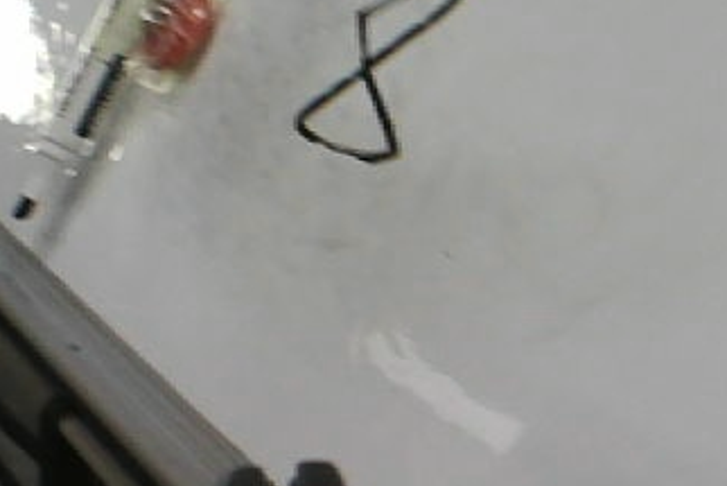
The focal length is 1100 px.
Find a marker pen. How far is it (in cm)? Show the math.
Position in the image: (125, 37)
Opposite edges: (100, 6), (188, 51)
Size in pixels = sqrt((188 - 100)^2 + (51 - 6)^2) = 99 px
Actual size ≈ 3.0 cm
Depth = focal length * actual size / size in pixels = 1100 * 3.0 / 99 = 33.3 cm
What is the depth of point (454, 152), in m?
0.269
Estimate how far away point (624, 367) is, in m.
0.224
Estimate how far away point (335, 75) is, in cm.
30.4
